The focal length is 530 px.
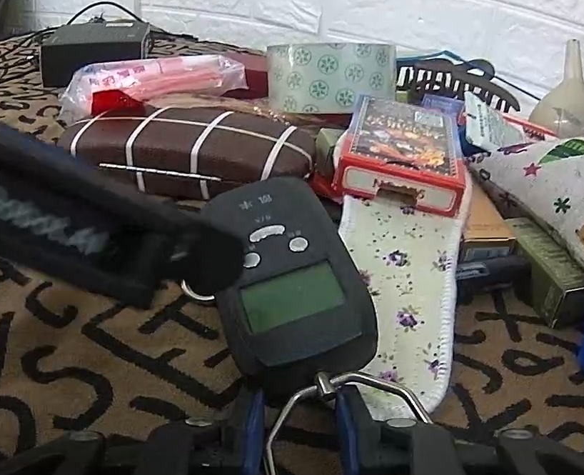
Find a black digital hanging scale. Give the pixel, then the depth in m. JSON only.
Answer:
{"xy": [293, 281], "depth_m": 0.128}

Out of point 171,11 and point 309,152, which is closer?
point 309,152

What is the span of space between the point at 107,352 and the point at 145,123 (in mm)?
133

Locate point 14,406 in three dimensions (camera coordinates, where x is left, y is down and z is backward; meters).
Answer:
(0.082, 0.049, -0.132)

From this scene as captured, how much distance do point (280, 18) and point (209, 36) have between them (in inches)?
4.20

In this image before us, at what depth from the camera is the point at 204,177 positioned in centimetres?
24.1

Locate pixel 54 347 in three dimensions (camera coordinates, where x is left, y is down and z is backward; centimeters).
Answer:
(7.8, 3.6, -15.6)

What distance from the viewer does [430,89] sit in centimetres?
38.8

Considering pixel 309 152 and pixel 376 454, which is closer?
pixel 376 454

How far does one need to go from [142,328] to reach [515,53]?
1.361ft

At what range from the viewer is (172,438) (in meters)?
0.082

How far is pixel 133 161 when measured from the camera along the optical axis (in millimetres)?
244

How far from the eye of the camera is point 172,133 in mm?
245

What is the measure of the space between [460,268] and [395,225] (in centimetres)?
3.4

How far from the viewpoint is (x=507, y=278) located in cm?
21.1

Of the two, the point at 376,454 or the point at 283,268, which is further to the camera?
the point at 283,268

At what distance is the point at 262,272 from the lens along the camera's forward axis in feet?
0.430

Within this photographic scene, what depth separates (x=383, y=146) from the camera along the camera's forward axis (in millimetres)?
217
